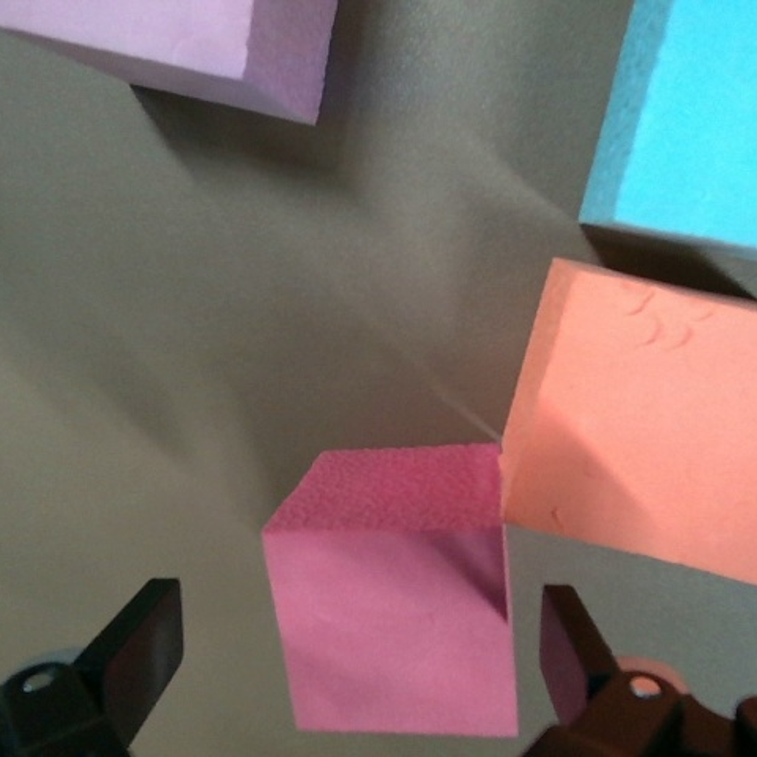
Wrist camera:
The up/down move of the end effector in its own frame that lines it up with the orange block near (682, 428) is 56 mm up.
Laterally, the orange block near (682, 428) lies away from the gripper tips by 70 mm right.
